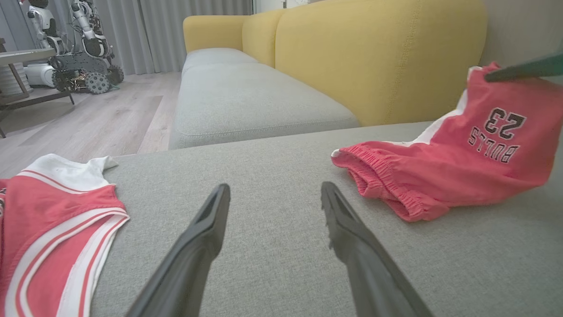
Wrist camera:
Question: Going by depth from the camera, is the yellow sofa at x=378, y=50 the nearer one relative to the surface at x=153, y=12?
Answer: yes

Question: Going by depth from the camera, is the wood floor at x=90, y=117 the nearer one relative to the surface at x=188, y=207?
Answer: no

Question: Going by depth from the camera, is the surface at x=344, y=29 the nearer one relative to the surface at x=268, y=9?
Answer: yes

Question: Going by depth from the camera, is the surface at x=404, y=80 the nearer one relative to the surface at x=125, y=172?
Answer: no

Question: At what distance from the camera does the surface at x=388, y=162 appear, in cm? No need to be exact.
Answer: 26 cm

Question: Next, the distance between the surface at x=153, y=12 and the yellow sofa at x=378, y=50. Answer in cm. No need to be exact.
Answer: 340 cm

